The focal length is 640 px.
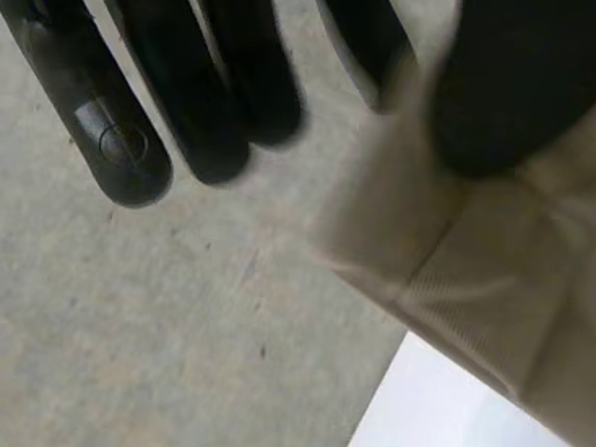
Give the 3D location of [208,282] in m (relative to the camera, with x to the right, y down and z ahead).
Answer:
(-0.072, 0.047, 0.520)

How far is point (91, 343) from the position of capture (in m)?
0.506

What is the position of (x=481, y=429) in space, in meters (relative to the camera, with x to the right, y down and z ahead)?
(0.101, 0.114, 0.353)

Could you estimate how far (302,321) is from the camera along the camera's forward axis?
0.531 m

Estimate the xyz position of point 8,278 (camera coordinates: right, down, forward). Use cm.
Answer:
(-22.4, 4.2, 49.7)

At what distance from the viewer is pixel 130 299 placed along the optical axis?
51.1 centimetres

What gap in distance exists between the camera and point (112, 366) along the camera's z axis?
0.508m

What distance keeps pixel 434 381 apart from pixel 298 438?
0.475 ft

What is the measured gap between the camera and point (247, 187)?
52.6cm

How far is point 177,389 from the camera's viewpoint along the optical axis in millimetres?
516

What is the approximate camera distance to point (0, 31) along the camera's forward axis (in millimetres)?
498

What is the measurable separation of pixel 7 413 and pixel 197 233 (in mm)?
199

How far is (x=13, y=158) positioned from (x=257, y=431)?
0.955 ft

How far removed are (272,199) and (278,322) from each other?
0.102m

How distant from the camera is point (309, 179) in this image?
1.753ft

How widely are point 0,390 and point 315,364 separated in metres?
0.246

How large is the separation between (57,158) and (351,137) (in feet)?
0.785

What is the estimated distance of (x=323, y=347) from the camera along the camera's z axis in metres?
0.534
